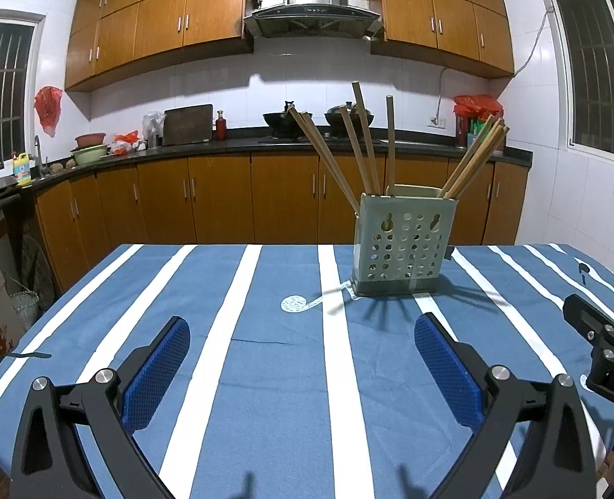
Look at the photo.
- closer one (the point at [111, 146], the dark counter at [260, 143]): the dark counter at [260, 143]
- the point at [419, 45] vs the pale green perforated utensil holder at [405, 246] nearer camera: the pale green perforated utensil holder at [405, 246]
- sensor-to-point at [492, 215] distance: 5 ft
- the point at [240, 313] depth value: 1 ft
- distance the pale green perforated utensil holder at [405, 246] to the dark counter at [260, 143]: 4 ft
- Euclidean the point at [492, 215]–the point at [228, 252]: 6 ft
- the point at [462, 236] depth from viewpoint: 5 ft
